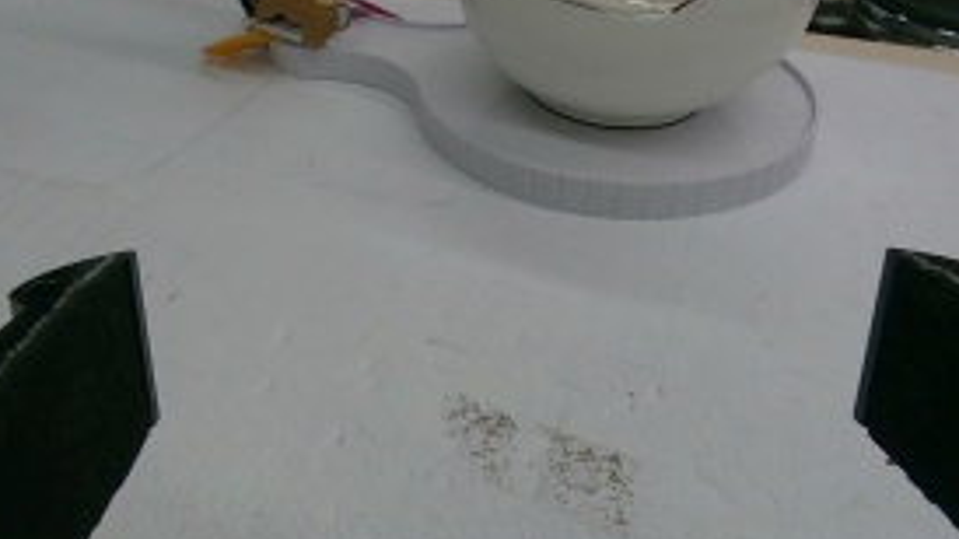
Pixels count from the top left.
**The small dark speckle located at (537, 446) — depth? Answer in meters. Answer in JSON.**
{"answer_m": 0.195}

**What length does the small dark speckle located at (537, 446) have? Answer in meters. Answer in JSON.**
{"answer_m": 0.049}

